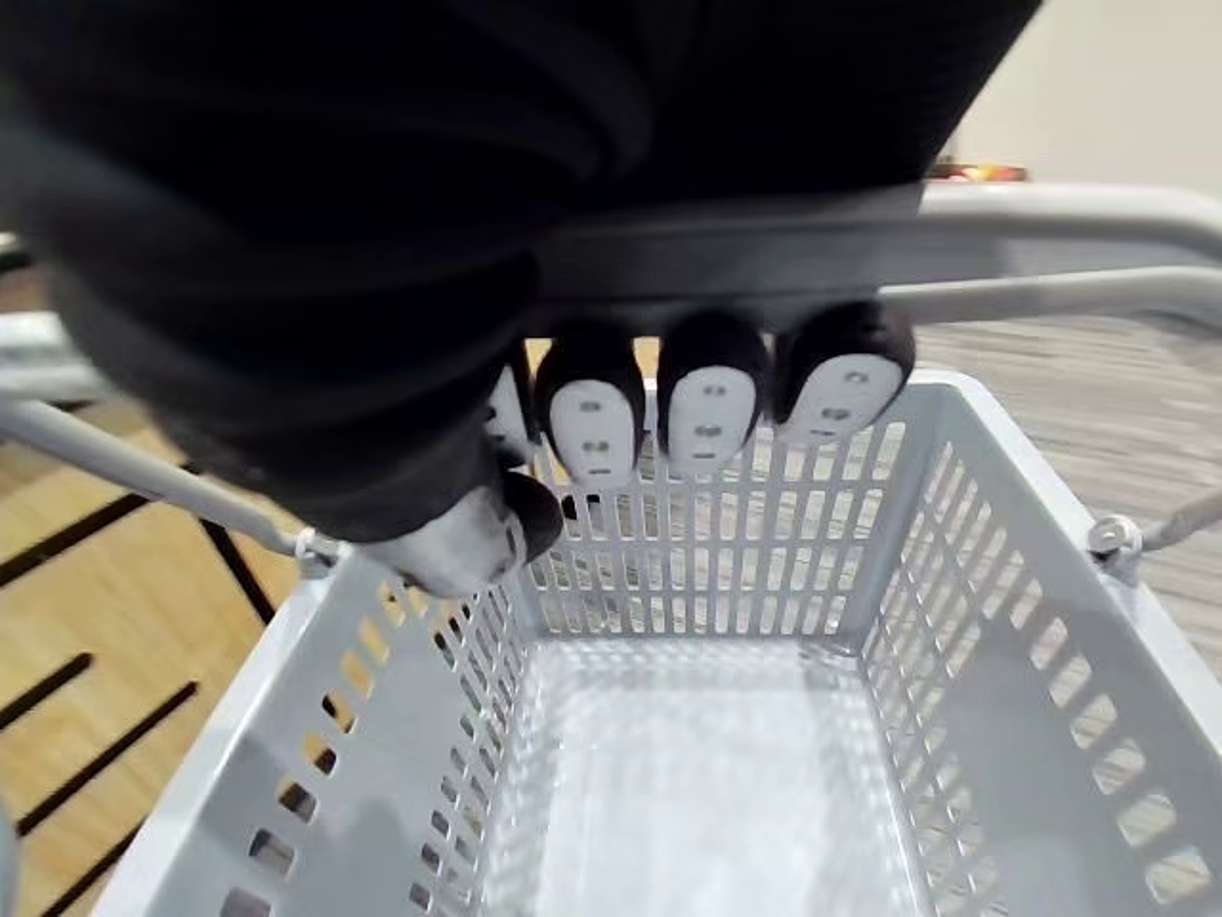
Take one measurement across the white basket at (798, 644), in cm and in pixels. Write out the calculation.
True span ≈ 25.8 cm
Opposite edges: (260, 644), (1186, 644)
Apparent span = 1186 - 260 = 926 px
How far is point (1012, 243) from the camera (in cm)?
6.7
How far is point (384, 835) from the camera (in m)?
0.219
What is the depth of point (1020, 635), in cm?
20.6
